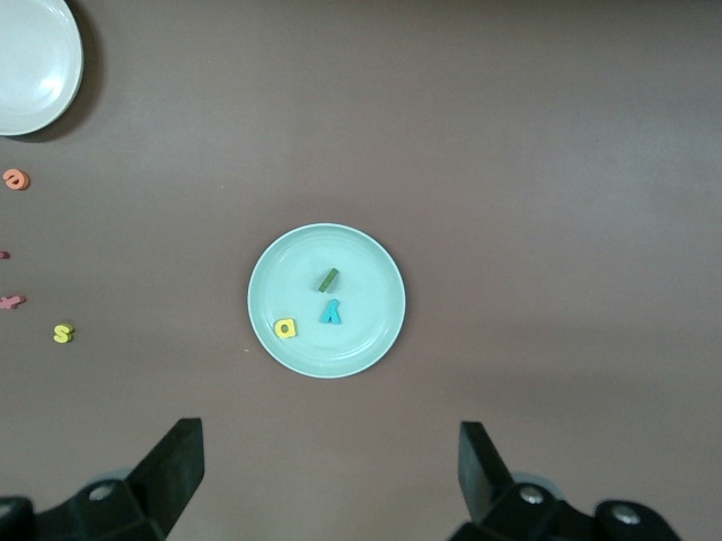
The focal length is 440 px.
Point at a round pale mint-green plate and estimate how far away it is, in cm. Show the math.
Pixel: (289, 273)
Edge pixels: (248, 300), (404, 300)
Apparent span = 404 - 248 = 156 px
Physical span: about 19.7 cm
Distance = focal length * physical span / apparent span = 440 * 19.7 / 156 = 55.6 cm
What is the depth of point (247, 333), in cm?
58.3
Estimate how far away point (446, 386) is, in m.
0.583
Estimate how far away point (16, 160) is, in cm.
55.9
